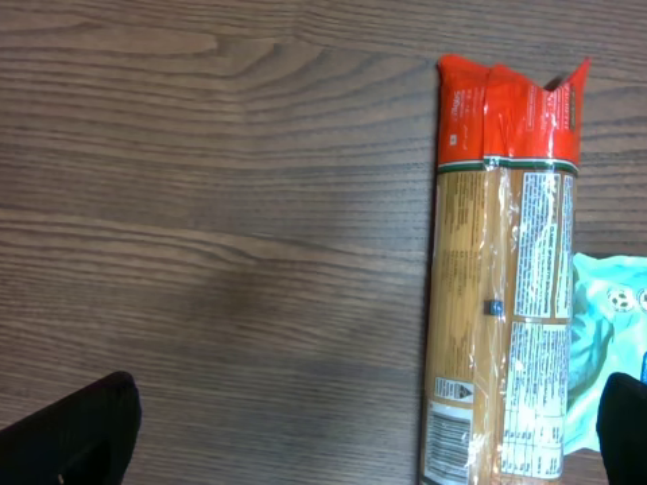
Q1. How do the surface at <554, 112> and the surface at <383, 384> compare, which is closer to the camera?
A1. The surface at <554, 112>.

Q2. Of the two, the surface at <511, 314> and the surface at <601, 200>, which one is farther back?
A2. The surface at <601, 200>.

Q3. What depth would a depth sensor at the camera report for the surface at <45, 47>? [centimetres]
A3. 29.3 centimeters.

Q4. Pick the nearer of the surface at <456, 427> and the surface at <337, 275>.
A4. The surface at <456, 427>.

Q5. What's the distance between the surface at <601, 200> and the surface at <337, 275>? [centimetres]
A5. 17.2 centimeters.

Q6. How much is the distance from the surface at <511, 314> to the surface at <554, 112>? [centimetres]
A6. 11.1 centimeters.

